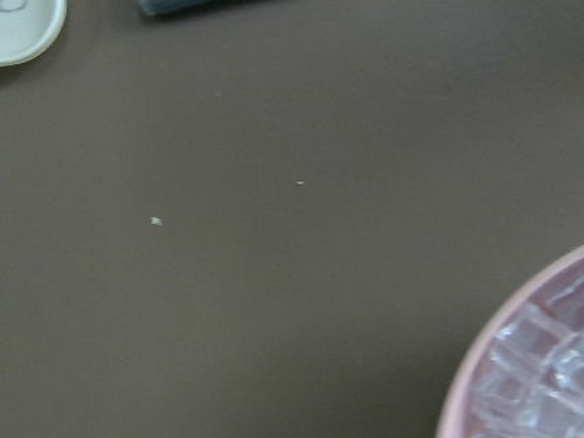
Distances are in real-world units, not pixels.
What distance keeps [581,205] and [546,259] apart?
0.032 metres

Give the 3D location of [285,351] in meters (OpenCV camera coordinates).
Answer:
(-0.003, 0.069, 0.331)

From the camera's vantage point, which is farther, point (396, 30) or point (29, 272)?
point (29, 272)

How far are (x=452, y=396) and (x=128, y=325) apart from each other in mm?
194

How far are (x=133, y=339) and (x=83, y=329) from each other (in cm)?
3.0

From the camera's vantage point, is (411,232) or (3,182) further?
(3,182)

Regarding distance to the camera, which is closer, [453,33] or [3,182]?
[453,33]

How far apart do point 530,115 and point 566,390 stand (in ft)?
0.456

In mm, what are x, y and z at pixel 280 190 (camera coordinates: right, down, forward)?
(-6, -15, 338)

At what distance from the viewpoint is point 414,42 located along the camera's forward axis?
330 millimetres

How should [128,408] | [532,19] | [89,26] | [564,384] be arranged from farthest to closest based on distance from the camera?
[89,26]
[128,408]
[532,19]
[564,384]

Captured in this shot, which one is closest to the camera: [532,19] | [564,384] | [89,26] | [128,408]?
[564,384]

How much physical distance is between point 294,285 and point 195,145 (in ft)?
0.311

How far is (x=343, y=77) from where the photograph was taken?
0.336m

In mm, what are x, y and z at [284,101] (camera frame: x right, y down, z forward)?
(-4, -64, 341)

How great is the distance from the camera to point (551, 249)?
309 millimetres

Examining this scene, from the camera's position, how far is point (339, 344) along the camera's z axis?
0.326 meters

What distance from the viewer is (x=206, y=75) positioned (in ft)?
1.152

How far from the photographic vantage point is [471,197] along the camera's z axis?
31.8 centimetres

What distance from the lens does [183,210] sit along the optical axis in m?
0.348

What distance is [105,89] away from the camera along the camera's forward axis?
363 millimetres

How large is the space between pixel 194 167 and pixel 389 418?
168 millimetres

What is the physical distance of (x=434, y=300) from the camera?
31.8 cm
